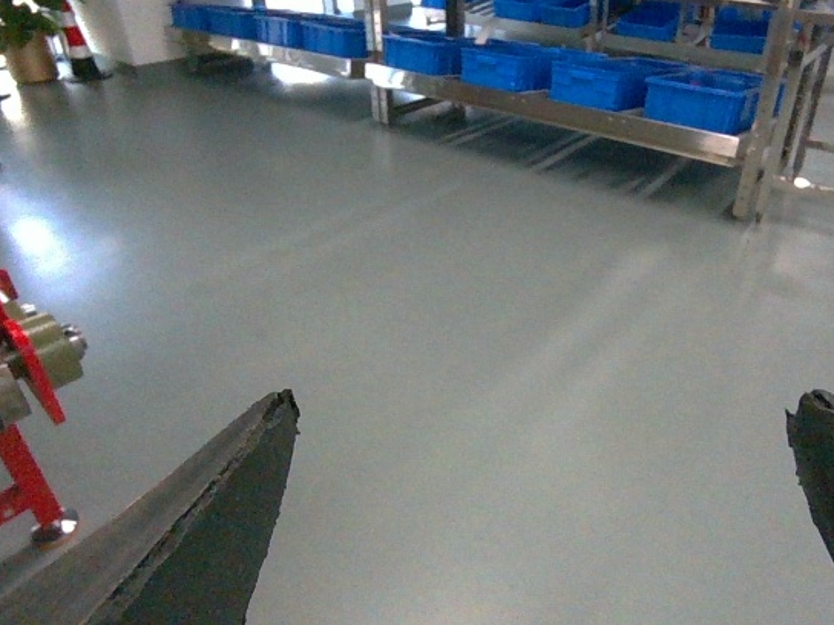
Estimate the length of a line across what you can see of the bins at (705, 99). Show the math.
True size ≈ 40.9 cm
Endpoints: (645, 91), (756, 107)
Apparent size = √((756 - 645)² + (107 - 91)²) = 112 px
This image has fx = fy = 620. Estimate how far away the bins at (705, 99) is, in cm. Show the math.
Depth = focal length · true size / apparent size = 620 · 40.9 / 112 = 226.4 cm
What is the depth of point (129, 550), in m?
0.065
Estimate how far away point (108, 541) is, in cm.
6.7
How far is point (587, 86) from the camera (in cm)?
247.1
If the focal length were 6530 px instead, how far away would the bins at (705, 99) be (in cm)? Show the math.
Depth = focal length · true size / apparent size = 6530 · 40.9 / 112 = 2384.6 cm
